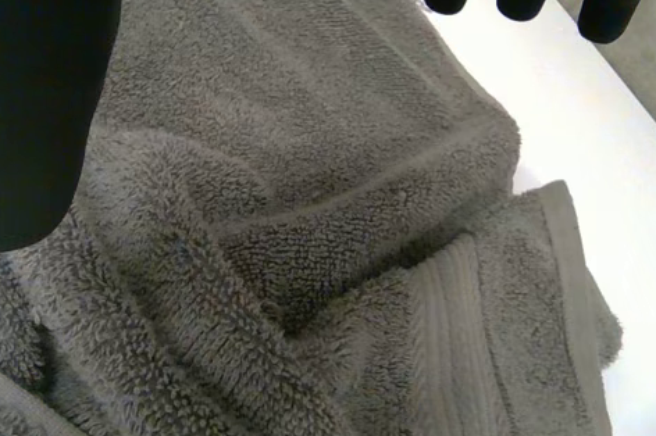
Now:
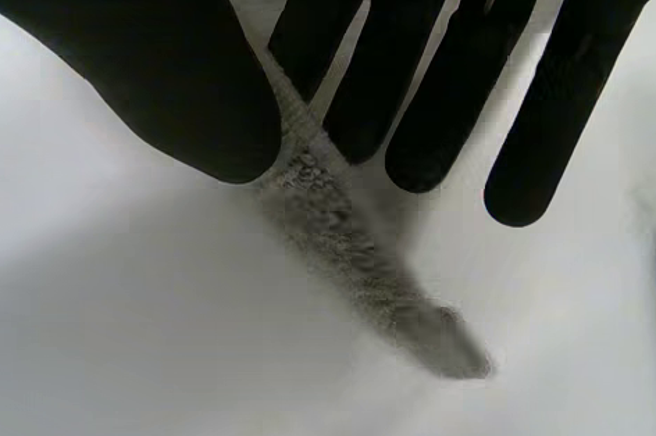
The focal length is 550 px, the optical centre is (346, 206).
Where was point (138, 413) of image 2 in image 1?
out of view
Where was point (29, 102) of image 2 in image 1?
out of view
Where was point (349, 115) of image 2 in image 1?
out of view
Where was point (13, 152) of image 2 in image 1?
out of view
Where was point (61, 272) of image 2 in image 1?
out of view
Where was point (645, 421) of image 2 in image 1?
out of view
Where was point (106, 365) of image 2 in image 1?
out of view
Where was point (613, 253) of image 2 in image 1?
out of view
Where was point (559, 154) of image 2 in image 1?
on the gripper
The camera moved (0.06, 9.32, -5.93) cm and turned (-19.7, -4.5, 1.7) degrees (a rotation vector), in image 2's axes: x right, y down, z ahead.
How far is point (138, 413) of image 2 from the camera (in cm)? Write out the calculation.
In image 1: out of view, so can't triangulate
Depth by eye ≈ 19.2 cm
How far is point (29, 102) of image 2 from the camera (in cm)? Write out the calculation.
In image 1: out of view, so can't triangulate
Depth by eye ≈ 20.5 cm
